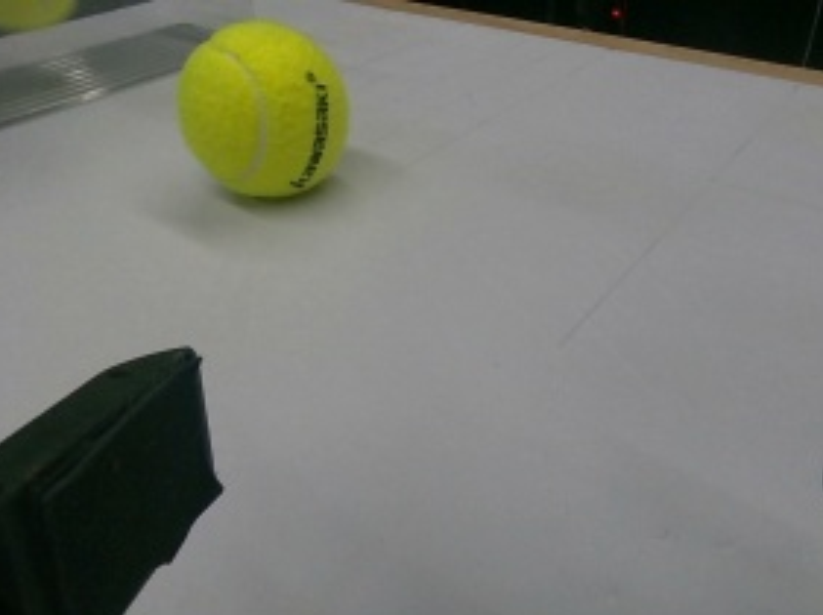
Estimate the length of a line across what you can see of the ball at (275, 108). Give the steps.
Actual span ≈ 6.1 cm
Edges: (180, 108), (347, 108)
Span in the image = 347 − 180 = 167 px
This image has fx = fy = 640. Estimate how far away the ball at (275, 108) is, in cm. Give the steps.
Depth = focal length × actual span / span in the image = 640 × 6.1 / 167 = 23.4 cm
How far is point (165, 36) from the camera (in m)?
0.403
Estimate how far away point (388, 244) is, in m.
0.240
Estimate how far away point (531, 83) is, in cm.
37.1
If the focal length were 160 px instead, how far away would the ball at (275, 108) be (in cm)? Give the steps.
Depth = focal length × actual span / span in the image = 160 × 6.1 / 167 = 5.8 cm
